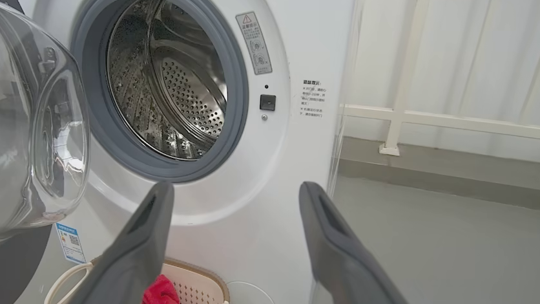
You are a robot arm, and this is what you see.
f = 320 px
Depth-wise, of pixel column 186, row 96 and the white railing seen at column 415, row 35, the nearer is pixel column 186, row 96.
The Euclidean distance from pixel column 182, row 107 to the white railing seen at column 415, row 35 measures 844 mm.
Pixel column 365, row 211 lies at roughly 1081 mm from the camera.
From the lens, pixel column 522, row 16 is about 1196 mm away.
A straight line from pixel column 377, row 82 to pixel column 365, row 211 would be 574 mm long.
